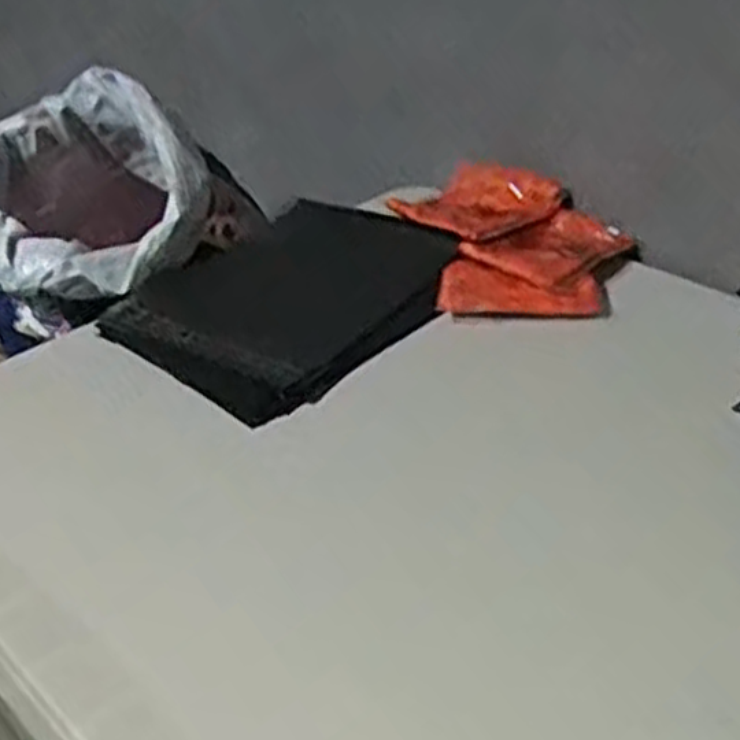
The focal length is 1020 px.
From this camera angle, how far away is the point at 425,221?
905 mm

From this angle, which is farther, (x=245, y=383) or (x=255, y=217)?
(x=255, y=217)

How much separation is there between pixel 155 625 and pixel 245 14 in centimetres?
65.1

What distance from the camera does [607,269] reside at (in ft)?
2.79

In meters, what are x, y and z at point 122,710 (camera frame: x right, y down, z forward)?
(-0.179, 0.246, 0.719)

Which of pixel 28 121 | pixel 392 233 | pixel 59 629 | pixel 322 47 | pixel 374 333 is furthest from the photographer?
pixel 322 47

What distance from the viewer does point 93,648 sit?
2.378 ft

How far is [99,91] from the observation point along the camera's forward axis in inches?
40.42

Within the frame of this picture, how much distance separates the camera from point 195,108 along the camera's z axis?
3.648ft

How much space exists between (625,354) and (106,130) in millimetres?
598

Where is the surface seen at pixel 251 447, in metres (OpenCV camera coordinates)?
(-0.088, 0.057, 0.747)

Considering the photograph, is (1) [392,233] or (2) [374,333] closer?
(2) [374,333]

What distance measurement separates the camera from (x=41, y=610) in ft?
2.34

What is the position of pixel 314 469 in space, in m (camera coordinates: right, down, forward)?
(-0.041, 0.073, 0.741)

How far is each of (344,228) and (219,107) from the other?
281 mm

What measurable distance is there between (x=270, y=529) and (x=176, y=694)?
0.14m

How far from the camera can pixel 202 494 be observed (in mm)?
752

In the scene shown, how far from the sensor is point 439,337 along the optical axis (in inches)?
31.60

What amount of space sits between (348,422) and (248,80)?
52.5 centimetres

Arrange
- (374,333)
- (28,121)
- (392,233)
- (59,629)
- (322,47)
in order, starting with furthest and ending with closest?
(322,47), (28,121), (392,233), (374,333), (59,629)

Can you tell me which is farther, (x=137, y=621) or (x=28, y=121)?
(x=28, y=121)

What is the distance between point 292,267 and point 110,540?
0.928 feet

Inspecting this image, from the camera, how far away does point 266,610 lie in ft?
2.46
